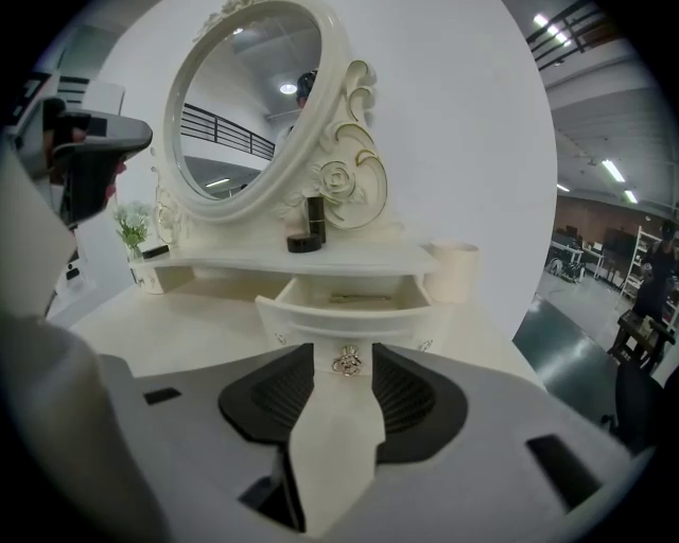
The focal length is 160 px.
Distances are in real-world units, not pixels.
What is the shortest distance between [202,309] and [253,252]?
0.164 metres

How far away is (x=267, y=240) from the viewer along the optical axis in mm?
307

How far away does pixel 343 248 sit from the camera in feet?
0.739

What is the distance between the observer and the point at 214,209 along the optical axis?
0.930 ft

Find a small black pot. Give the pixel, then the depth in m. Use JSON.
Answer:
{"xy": [307, 243], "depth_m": 0.215}

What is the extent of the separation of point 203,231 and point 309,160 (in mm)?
316

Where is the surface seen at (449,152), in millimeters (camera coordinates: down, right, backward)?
(-213, 199, -223)

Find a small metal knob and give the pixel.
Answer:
[347, 363]

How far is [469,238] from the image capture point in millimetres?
286

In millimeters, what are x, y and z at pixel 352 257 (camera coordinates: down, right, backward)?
(-12, 14, -188)

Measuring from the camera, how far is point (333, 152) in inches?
9.28

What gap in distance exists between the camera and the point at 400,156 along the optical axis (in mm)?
238

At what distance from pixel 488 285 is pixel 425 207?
0.876ft

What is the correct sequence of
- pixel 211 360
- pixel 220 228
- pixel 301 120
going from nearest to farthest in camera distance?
pixel 211 360, pixel 301 120, pixel 220 228

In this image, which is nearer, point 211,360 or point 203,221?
point 211,360

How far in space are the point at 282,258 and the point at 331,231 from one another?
0.407 feet

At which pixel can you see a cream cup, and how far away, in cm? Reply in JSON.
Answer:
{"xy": [453, 275], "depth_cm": 20.5}

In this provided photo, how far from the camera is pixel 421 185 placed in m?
0.252

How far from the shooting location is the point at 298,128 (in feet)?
0.702
